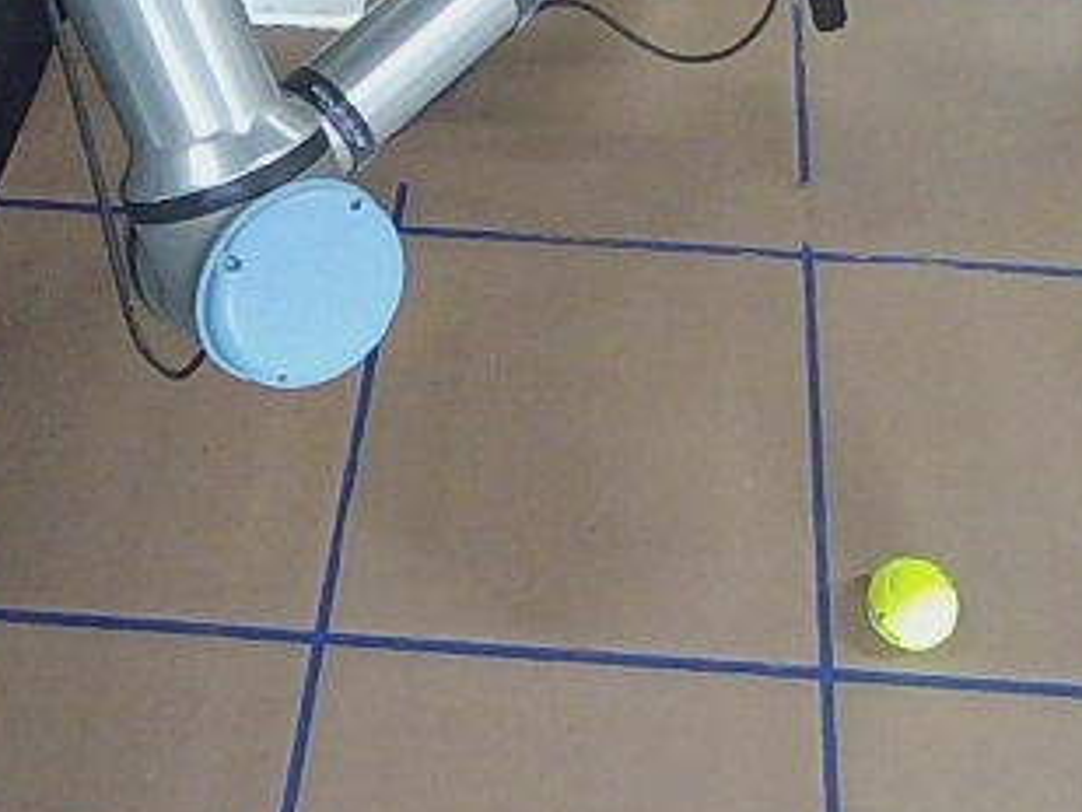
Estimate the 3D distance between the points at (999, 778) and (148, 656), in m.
0.654
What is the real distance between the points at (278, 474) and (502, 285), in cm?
27.0
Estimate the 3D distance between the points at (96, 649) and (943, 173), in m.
0.891
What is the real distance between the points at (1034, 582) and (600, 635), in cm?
35.7
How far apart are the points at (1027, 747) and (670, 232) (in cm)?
54.3
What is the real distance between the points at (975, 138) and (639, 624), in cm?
62.5
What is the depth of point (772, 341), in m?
1.182
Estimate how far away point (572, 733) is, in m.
0.978
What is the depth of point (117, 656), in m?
1.010
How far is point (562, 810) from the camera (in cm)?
94.9
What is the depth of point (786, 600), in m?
1.039
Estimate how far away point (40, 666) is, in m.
1.007
